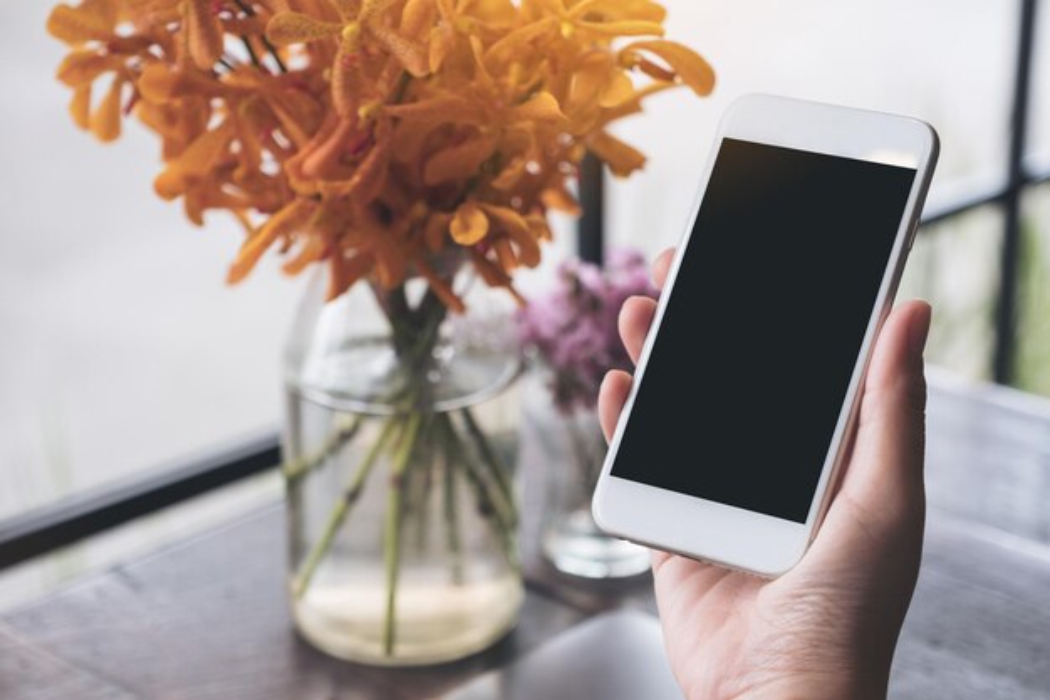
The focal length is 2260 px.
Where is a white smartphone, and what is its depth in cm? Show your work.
Position in the image: (765, 331)
Opposite edges: (685, 553), (849, 109)
Size in the image = sqrt((849 - 685)^2 + (553 - 109)^2) = 473 px
Physical size ≈ 13.4 cm
Distance from the camera = focal length * physical size / size in the image = 2260 * 13.4 / 473 = 64.0 cm
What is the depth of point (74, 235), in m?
0.928
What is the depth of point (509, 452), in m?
0.749
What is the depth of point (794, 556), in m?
0.617
